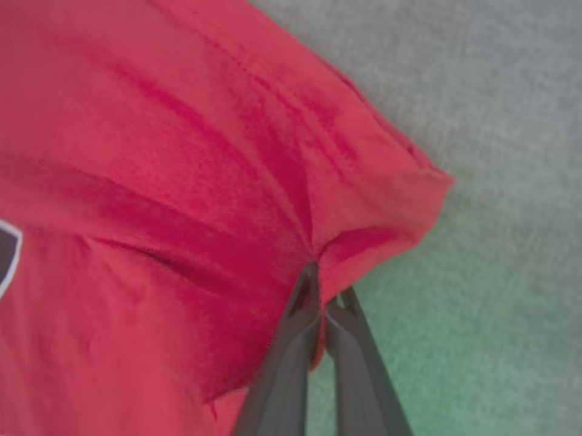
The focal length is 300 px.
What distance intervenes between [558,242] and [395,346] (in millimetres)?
69

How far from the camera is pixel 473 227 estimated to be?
10.4 centimetres

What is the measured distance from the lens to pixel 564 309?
9.9cm

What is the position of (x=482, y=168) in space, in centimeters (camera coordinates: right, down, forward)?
(6.9, -1.8, 10.3)

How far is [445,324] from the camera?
107 mm

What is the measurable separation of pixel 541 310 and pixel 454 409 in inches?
1.92

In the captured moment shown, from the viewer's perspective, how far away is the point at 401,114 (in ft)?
0.35

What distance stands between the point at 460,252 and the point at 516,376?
5.1 centimetres

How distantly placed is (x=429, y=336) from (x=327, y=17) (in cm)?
12.6

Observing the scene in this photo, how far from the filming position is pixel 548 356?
101 millimetres

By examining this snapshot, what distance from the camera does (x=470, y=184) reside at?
0.341 ft

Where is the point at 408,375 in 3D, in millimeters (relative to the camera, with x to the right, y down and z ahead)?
(44, 59, 110)

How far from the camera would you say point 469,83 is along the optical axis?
0.336 ft

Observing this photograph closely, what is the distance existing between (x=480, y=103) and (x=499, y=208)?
1.52 inches

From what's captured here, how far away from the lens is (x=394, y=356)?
110 mm

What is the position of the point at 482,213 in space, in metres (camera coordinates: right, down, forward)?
(0.069, -0.002, 0.103)

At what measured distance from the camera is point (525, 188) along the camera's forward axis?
3.94 inches

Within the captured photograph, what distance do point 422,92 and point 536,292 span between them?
0.275 ft
